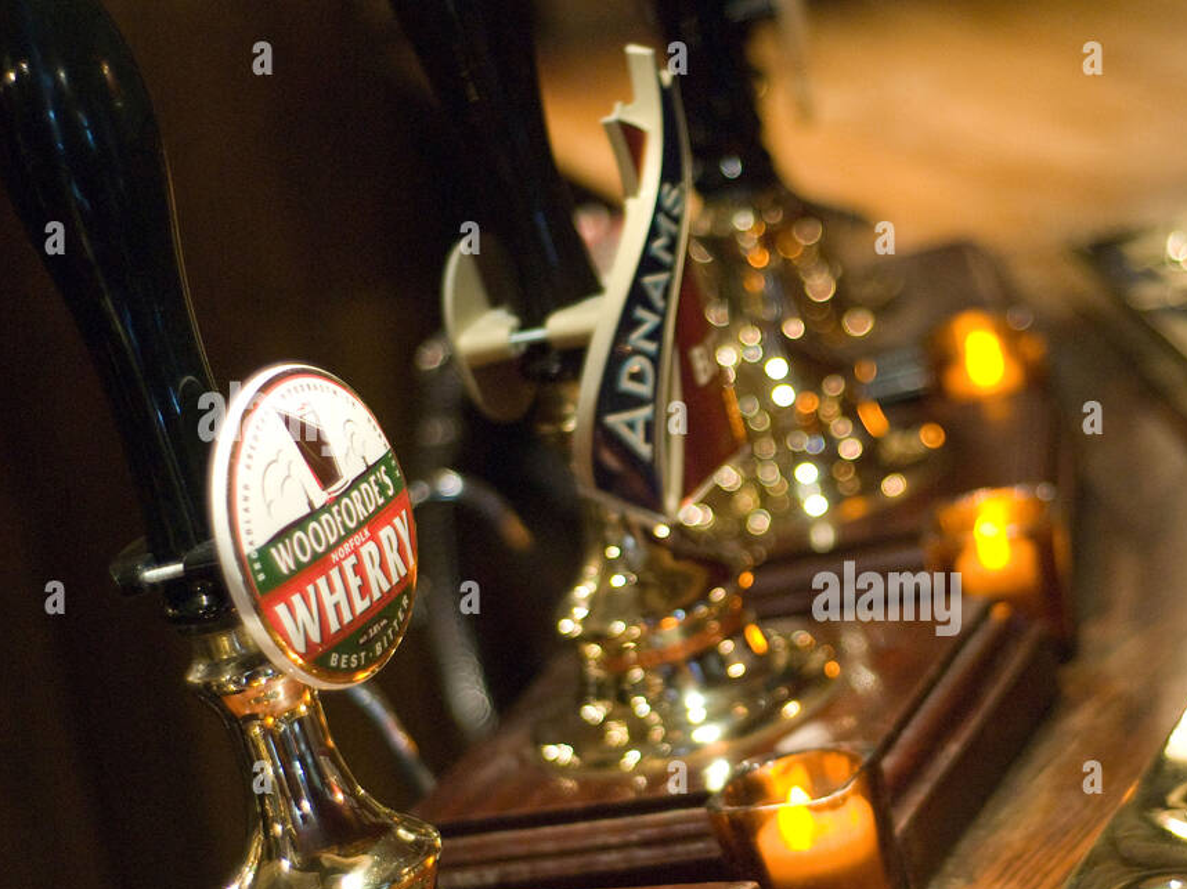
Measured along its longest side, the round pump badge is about 97 mm.
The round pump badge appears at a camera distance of 905 mm.
